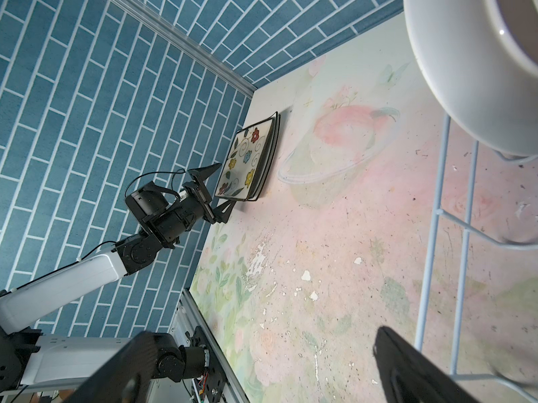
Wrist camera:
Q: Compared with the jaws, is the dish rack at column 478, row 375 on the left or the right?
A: Right!
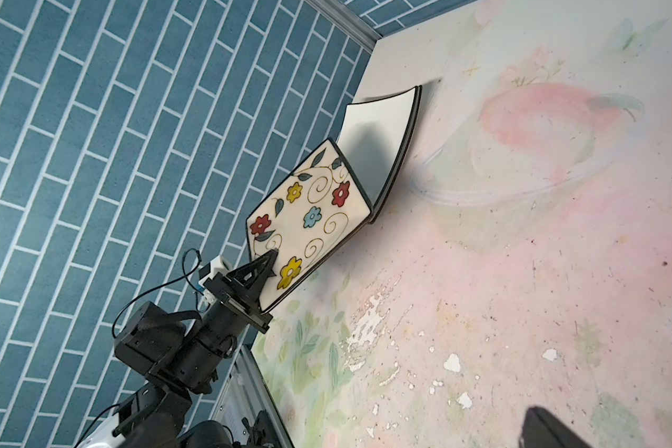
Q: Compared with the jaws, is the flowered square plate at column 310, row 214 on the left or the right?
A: Left!
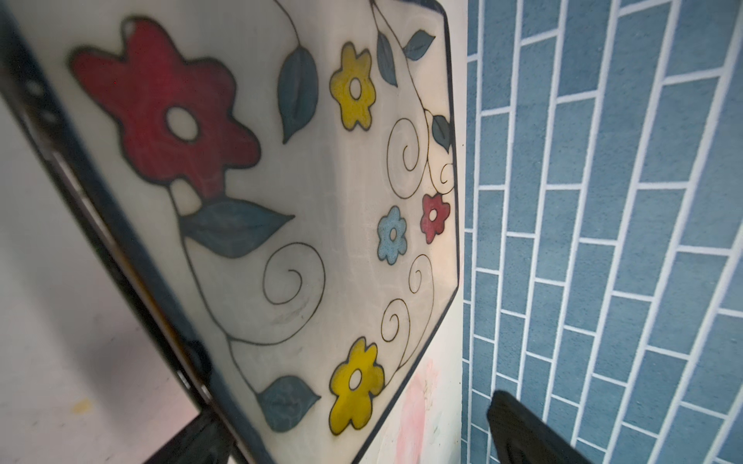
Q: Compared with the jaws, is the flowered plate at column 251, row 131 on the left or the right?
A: Left!
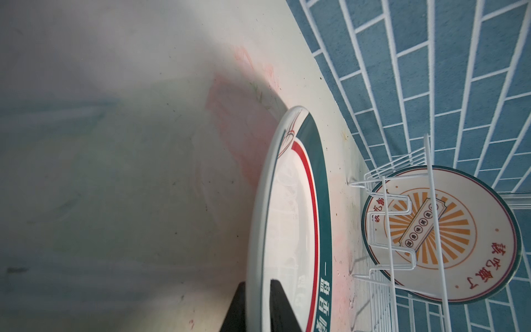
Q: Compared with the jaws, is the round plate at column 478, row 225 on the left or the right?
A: Right!
